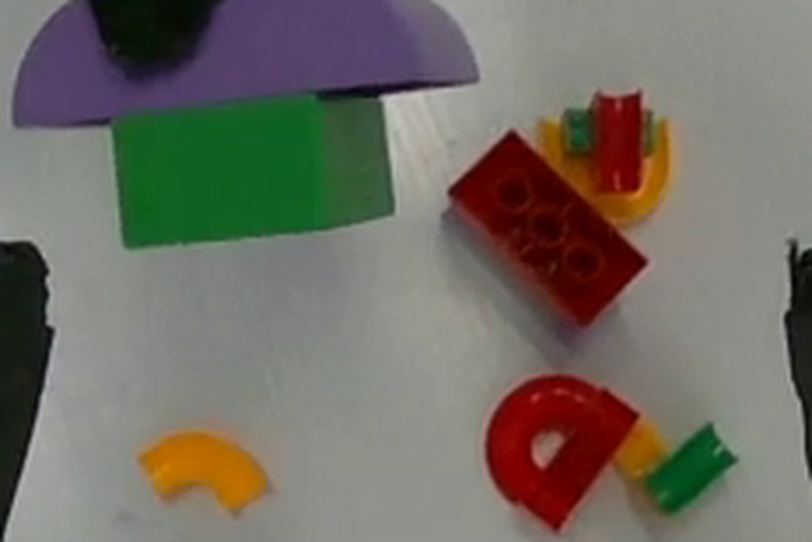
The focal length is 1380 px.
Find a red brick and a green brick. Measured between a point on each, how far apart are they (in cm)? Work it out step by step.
Red brick: at (547, 229), depth ~ 45.9 cm
Green brick: at (246, 162), depth ~ 19.1 cm
Difference across the image ~ 6.7 cm
Depth difference = 45.9 - 19.1 = 26.8 cm
Total distance = sqrt(difference across the image**2 + depth difference**2) = sqrt(6.7**2 + 26.8**2) = 27.6 cm
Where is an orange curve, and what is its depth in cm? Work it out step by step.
Position in the image: (208, 473)
Edge pixels: (138, 458), (266, 479)
Apparent size = sqrt((266 - 138)**2 + (479 - 458)**2) = 130 px
True size ~ 4.3 cm
Depth = focal length * true size / apparent size = 1380 * 4.3 / 130 = 45.6 cm
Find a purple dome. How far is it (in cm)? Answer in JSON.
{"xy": [239, 40], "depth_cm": 19.2}
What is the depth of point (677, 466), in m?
0.448
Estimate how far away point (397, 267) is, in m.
0.485
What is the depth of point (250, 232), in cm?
19.1
